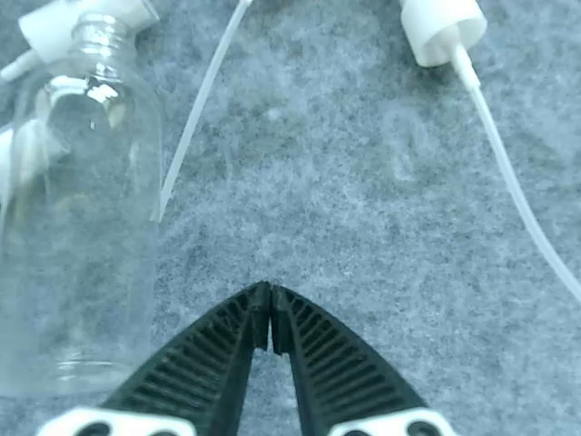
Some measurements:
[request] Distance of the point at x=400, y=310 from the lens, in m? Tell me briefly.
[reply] The point at x=400, y=310 sits 0.131 m from the camera.
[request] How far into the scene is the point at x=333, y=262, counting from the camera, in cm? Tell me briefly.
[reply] The point at x=333, y=262 appears at a camera distance of 13.4 cm.
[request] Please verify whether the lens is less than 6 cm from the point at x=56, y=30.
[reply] No
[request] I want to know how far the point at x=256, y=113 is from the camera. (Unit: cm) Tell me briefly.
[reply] The depth of the point at x=256, y=113 is 14.2 cm.
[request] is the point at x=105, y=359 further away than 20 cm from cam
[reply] No
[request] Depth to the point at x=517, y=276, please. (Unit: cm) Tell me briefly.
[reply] The point at x=517, y=276 is at a depth of 13.0 cm.
